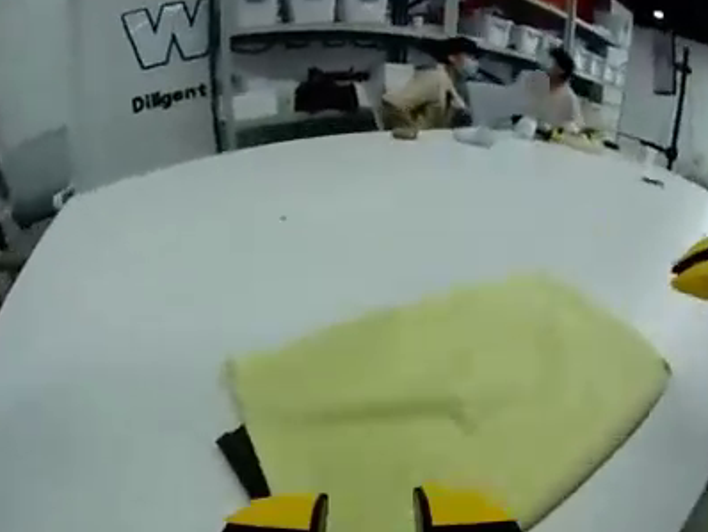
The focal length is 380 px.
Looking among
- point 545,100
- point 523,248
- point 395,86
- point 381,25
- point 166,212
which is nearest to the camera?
point 523,248

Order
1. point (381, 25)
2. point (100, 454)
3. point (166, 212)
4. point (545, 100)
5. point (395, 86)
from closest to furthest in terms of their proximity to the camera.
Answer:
point (100, 454)
point (166, 212)
point (545, 100)
point (381, 25)
point (395, 86)

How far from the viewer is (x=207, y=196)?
2.249 feet

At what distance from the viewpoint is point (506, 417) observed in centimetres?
24.6

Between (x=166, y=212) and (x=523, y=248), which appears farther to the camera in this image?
(x=166, y=212)

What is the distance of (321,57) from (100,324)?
272.4 cm

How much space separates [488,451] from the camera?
0.728 feet

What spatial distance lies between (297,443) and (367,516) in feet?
0.229

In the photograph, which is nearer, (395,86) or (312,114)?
(312,114)

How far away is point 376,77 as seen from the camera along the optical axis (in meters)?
2.401

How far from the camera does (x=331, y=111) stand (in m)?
2.148

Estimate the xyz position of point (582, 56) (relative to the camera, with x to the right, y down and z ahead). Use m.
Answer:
(2.270, -2.284, 2.939)

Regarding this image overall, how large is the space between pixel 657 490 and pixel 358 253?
402 mm

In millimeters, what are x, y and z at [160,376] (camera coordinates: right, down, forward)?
(-169, 90, 288)

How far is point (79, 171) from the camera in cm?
199.0

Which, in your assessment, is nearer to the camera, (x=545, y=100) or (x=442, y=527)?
(x=442, y=527)

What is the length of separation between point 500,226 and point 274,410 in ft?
1.427

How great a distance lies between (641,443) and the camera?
0.207m

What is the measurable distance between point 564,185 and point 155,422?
2.942 feet

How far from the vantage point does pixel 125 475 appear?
20.1 cm

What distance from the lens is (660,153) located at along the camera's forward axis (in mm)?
1466

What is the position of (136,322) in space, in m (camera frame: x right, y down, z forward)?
(-0.234, 0.053, 0.354)

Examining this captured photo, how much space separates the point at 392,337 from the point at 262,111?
1942 millimetres
